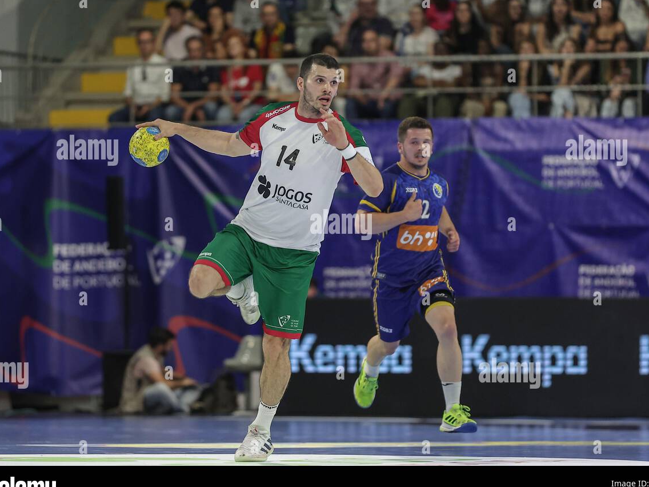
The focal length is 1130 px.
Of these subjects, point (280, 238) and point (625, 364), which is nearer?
point (280, 238)

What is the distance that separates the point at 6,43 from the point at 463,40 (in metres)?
6.68

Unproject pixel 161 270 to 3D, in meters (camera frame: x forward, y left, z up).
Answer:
(15.02, 2.16, -0.36)

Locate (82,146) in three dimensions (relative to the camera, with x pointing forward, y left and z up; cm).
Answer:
(1489, 317, 127)

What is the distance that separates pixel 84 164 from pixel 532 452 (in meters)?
8.21

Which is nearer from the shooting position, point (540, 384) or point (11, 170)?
point (540, 384)

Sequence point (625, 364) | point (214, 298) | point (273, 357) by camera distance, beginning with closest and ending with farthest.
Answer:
point (273, 357), point (625, 364), point (214, 298)

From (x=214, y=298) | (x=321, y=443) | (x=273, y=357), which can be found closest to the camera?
(x=273, y=357)

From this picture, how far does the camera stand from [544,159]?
46.7 ft

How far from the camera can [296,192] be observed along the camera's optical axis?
26.1 ft

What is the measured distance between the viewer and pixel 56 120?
17.1 metres

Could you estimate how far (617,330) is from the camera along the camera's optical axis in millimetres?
12697

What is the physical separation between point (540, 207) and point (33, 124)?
759cm

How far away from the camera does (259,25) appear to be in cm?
1694

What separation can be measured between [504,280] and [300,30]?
5.51 metres

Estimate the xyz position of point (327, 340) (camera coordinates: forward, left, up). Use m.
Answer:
(13.13, -0.03, -1.13)

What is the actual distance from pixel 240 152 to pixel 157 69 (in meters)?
7.85

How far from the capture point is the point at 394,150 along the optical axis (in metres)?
14.4

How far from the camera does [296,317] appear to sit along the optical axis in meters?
7.95

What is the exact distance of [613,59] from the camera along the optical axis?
48.8ft

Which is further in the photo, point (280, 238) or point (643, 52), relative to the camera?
point (643, 52)

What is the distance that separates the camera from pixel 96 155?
15.0m
